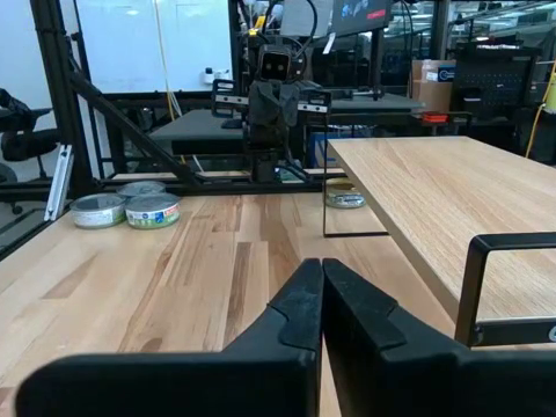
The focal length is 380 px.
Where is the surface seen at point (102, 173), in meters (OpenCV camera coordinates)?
(-0.374, -0.075, 0.814)

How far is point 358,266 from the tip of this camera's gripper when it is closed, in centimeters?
38.7

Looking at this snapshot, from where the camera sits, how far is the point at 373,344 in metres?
0.061

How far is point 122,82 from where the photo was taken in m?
1.510

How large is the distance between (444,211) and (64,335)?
0.363 metres

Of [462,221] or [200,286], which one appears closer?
[462,221]

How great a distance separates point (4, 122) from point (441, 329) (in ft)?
2.907

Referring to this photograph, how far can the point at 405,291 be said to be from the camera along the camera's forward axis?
1.402 feet

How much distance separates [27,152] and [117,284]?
525mm

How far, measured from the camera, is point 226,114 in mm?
583

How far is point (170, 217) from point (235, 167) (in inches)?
12.37

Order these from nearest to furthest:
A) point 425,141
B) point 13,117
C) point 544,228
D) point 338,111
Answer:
point 544,228 → point 425,141 → point 13,117 → point 338,111

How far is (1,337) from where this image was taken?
367 mm

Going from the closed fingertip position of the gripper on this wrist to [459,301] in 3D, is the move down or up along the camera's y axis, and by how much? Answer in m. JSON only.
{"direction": "down", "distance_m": 0.023}

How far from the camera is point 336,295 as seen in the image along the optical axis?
0.271 feet

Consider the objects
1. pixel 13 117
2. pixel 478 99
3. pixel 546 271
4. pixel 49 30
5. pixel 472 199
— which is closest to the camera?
pixel 546 271

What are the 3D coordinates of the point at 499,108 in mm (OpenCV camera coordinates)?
(1317, -594, 2175)

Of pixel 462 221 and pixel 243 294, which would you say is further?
pixel 243 294

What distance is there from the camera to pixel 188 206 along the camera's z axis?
703 millimetres

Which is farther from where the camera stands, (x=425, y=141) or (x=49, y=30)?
(x=49, y=30)

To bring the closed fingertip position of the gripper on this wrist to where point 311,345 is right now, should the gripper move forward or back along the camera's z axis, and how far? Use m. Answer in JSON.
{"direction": "back", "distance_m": 0.048}

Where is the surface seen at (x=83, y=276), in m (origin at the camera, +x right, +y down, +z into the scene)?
(-0.241, 0.084, 0.474)

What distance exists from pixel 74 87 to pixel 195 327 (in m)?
0.536

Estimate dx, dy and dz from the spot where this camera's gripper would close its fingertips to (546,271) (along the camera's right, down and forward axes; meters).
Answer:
(0.119, 0.013, 0.073)

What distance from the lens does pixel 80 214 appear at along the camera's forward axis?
1.987 ft

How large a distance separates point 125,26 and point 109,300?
136.4 cm

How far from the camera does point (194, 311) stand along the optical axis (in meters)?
0.401
